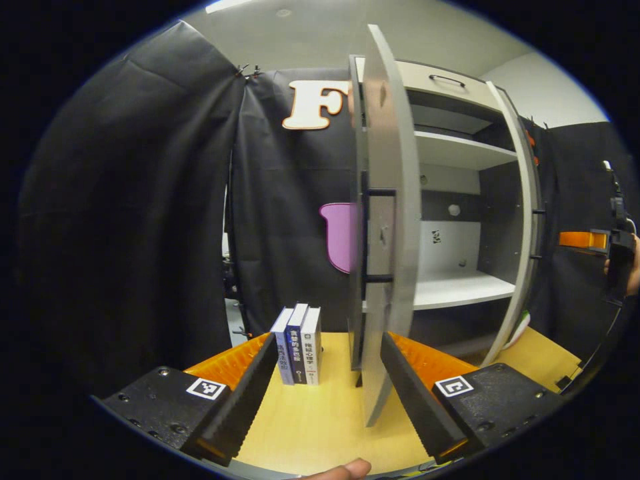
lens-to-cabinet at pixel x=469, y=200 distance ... 24.9 in
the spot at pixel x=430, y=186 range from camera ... 25.3 in
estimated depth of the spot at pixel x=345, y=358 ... 25.8 in
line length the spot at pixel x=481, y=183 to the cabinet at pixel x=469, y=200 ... 4.2 in
